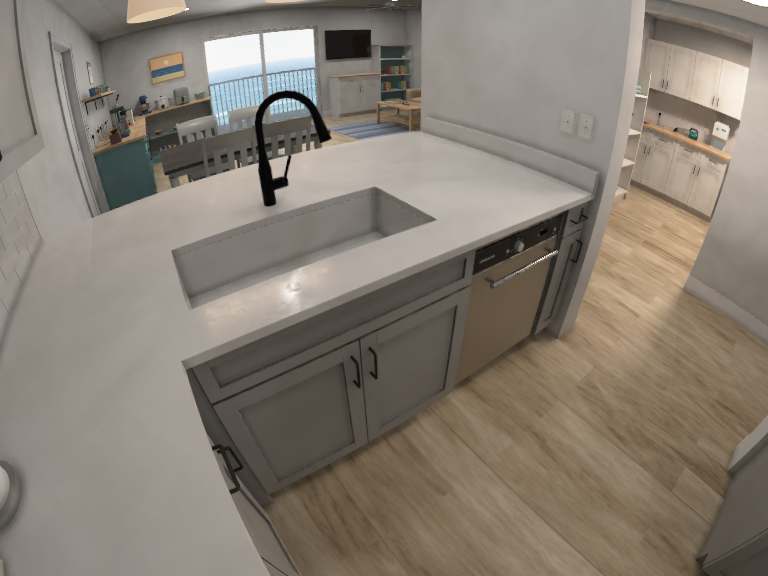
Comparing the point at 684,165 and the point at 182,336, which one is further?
the point at 684,165

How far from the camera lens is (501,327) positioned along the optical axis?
1661mm

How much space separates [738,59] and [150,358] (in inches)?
242.72

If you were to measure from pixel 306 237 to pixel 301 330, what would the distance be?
58.0 cm

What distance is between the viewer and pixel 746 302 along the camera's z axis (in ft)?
6.306

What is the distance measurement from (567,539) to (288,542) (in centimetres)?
109.1

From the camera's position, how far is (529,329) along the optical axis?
6.207ft

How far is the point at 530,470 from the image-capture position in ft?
4.581

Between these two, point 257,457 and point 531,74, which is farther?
point 531,74

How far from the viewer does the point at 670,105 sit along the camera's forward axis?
3707 mm

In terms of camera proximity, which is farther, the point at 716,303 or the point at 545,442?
the point at 716,303

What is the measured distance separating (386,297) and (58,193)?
227.8 cm

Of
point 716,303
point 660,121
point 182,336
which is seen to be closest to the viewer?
point 182,336

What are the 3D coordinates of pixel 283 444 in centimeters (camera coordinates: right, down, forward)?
(-33.6, 52.3, 114.4)

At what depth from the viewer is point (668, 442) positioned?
1.388 meters

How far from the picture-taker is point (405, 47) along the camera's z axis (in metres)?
7.529

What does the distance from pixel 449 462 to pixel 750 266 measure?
264.7 centimetres

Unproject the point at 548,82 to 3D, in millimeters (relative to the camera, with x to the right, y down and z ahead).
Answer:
(782, -977, 1474)

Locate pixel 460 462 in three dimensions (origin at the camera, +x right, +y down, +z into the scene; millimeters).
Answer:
(327, 746, 1458)

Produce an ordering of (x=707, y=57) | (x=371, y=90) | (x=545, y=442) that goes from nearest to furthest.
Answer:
(x=545, y=442) < (x=707, y=57) < (x=371, y=90)

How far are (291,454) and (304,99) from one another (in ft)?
3.995

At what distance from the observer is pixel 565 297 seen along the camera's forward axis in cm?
188.4

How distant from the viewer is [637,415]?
1.550 metres
